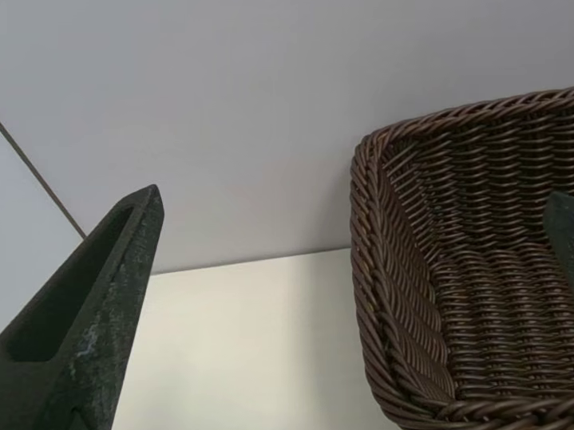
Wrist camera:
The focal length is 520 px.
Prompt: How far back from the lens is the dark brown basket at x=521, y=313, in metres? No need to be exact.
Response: Depth: 0.31 m.

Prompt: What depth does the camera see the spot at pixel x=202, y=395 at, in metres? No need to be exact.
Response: Depth: 0.35 m.

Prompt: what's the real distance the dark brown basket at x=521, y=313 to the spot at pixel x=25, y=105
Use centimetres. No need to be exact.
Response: My estimate is 34 cm.

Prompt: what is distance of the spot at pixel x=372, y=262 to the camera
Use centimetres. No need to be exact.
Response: I'd say 25 cm.

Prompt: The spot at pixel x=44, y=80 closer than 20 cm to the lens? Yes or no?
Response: No

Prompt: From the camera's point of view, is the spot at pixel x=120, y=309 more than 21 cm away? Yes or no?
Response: No

